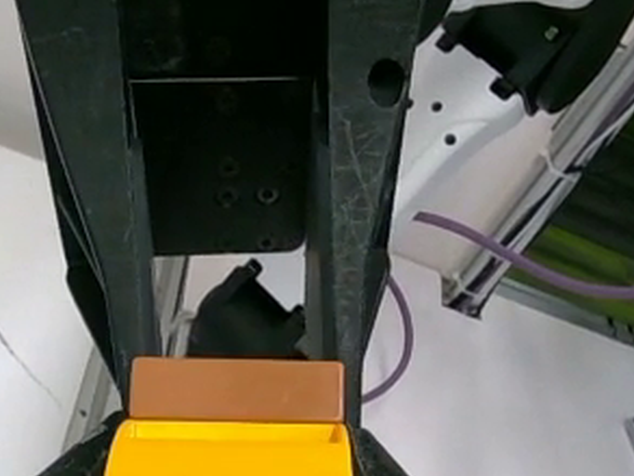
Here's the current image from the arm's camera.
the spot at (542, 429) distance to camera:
84 centimeters.
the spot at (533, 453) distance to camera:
80 centimeters.
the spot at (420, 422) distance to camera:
77 centimeters.
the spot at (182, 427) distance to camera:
12 centimeters.
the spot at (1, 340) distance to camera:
63 centimeters.
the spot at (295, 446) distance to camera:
11 centimeters.
